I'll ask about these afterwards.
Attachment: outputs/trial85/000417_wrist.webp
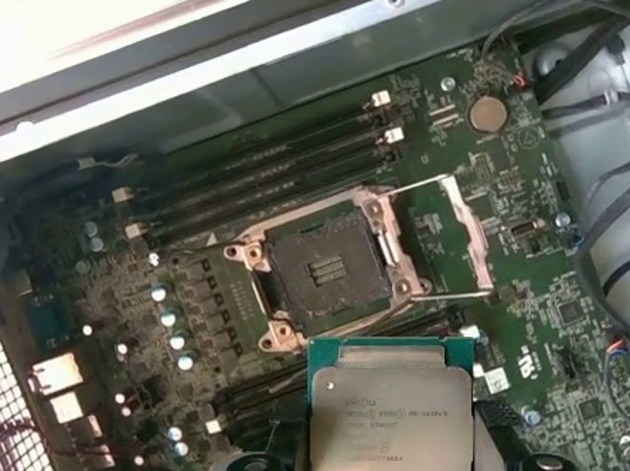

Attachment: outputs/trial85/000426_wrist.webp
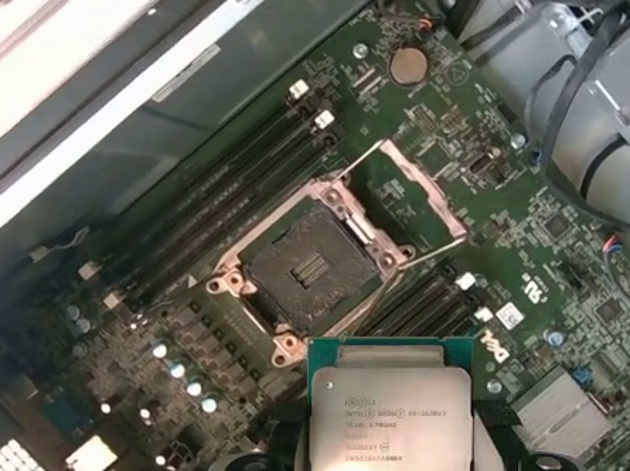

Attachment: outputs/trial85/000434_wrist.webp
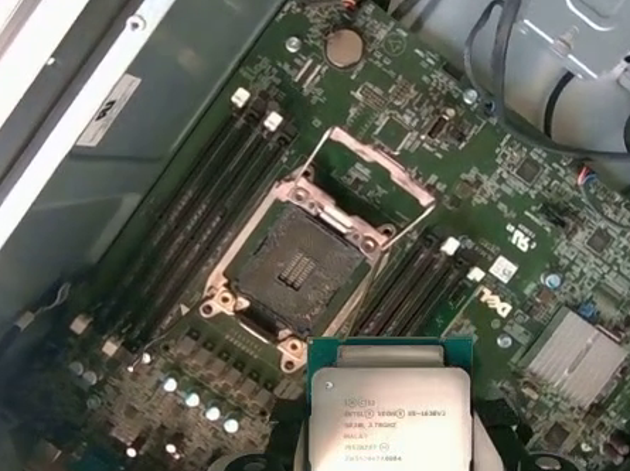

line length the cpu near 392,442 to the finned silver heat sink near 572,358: 21 centimeters
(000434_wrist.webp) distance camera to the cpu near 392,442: 15 centimeters
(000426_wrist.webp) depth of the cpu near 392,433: 15 centimeters
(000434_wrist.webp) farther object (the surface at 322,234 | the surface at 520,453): the surface at 322,234
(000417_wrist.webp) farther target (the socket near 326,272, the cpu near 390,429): the socket
